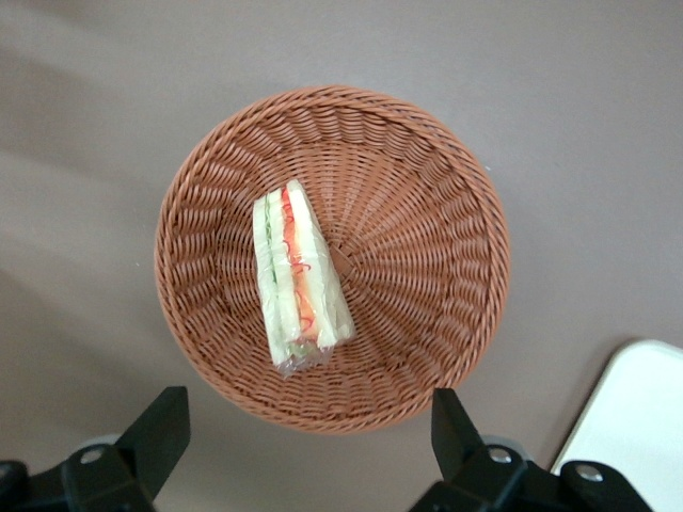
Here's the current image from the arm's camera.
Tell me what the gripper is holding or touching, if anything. Nothing
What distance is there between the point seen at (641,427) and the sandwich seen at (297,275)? around 39.0 centimeters
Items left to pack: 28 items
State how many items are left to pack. There are 28 items left to pack.
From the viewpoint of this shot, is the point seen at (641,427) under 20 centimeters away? no
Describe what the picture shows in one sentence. A wrapped sandwich lies in a round brown wicker basket on a plain grey surface, with two black gripper fingers at the bottom and part of a white object with a rounded corner at the right.
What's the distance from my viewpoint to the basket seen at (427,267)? around 37.7 centimeters
